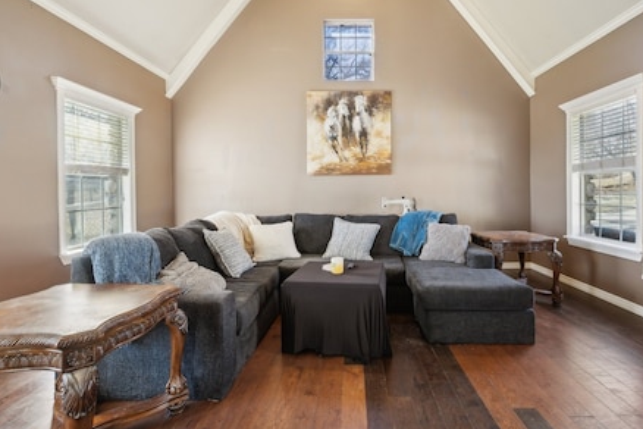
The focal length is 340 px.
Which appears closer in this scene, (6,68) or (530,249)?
(6,68)

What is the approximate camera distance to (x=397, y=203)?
4362 millimetres

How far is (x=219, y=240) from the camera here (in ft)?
10.2

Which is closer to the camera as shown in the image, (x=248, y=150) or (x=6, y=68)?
(x=6, y=68)

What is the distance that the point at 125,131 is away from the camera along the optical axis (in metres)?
3.91

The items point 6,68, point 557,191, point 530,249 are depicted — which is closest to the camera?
point 6,68

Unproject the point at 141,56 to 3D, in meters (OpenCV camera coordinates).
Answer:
(-2.06, -1.86, 4.02)

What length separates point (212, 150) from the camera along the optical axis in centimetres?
465

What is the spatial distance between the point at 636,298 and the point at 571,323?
2.41 ft

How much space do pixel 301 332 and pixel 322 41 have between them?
12.1 feet

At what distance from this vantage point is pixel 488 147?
433cm

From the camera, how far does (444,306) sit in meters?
2.53

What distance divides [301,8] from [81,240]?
371 cm

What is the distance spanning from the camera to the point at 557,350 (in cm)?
235

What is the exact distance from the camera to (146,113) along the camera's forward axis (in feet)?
13.8

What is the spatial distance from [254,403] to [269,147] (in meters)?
3.25

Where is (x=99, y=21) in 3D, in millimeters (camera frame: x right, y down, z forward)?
(-2074, -1845, 3282)

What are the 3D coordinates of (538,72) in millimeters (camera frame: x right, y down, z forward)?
(2884, -1883, 4083)

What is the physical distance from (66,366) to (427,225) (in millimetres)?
3215

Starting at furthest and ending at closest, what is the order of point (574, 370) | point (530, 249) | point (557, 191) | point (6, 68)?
point (557, 191)
point (530, 249)
point (6, 68)
point (574, 370)

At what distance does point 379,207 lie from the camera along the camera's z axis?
14.7 feet

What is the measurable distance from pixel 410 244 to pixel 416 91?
82.7 inches
